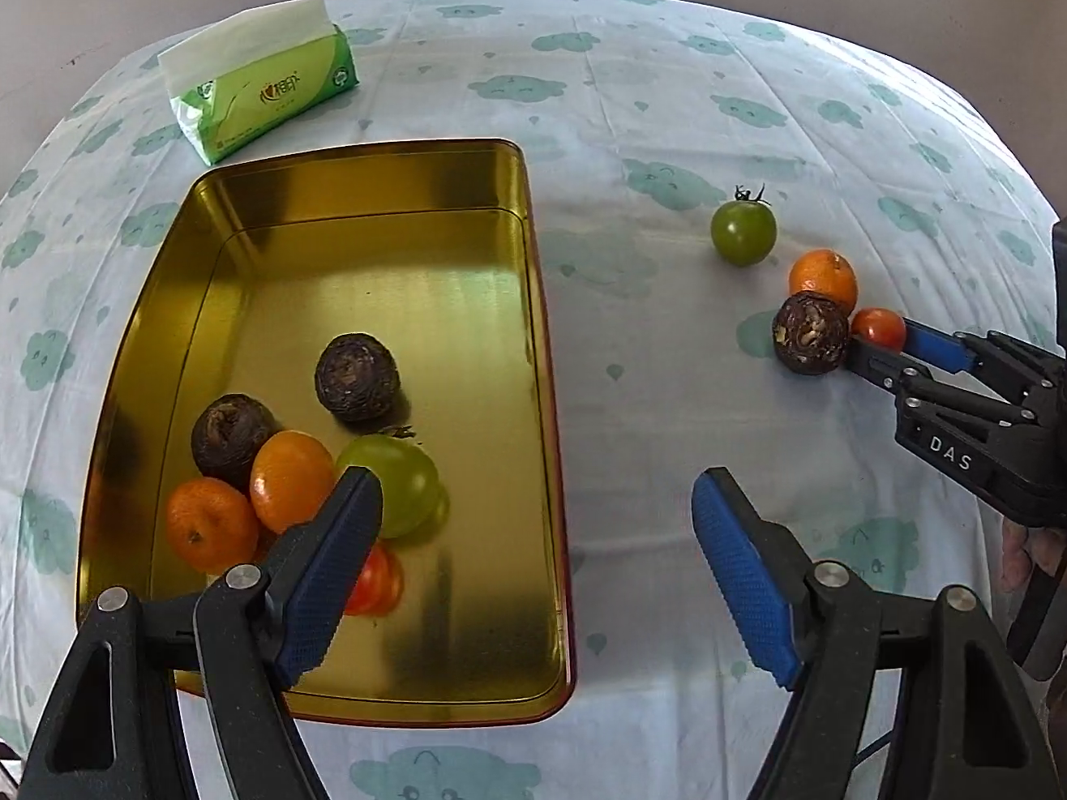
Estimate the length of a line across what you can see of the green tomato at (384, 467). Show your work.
Real size ≈ 3.6 cm
Edges: (363, 436), (422, 522)
Apparent size = sqrt((422 - 363)^2 + (522 - 436)^2) = 104 px
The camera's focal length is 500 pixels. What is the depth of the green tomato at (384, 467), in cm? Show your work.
Depth = focal length * real size / apparent size = 500 * 3.6 / 104 = 17.3 cm
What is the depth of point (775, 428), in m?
0.208
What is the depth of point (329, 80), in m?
0.315
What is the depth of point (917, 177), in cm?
33.9
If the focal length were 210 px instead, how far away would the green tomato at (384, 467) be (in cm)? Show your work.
Depth = focal length * real size / apparent size = 210 * 3.6 / 104 = 7.3 cm
